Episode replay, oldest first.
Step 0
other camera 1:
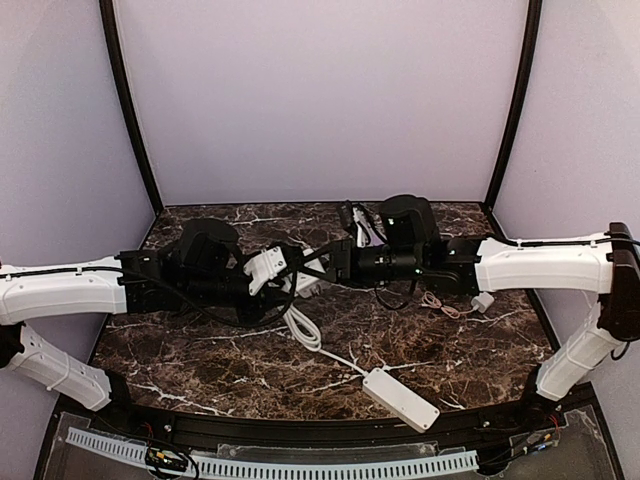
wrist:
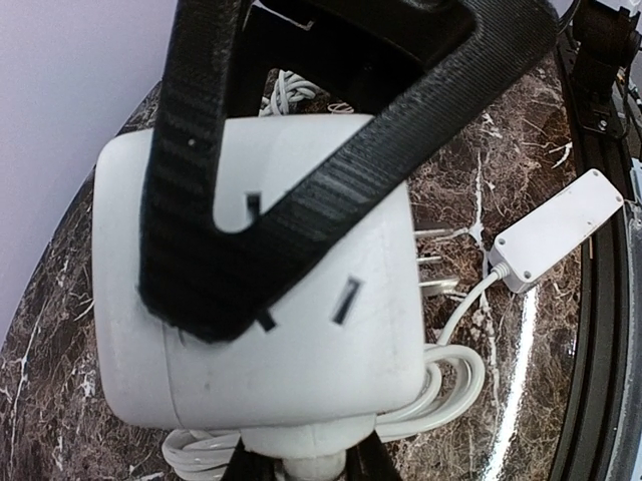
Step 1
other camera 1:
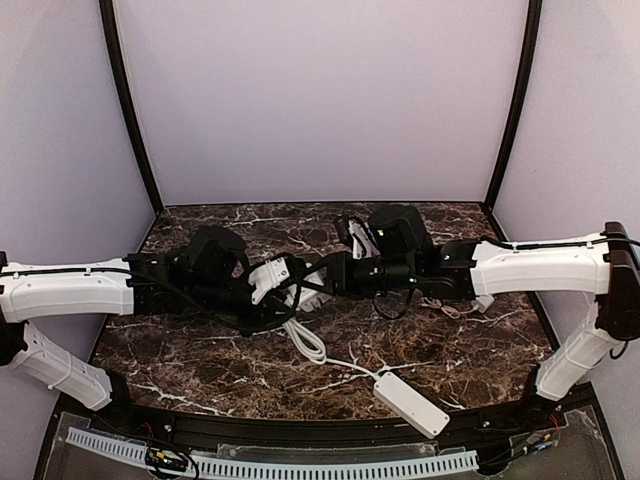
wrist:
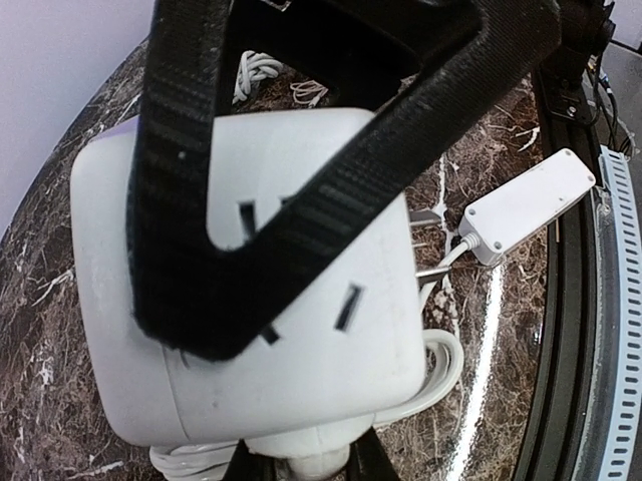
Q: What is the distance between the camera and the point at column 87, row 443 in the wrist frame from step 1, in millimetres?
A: ~248 mm.
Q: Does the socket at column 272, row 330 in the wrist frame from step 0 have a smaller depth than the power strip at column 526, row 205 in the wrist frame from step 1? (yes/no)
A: Yes.
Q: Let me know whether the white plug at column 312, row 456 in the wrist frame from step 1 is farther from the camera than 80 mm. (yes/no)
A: No.
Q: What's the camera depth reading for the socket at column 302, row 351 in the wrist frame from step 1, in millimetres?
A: ~51 mm.
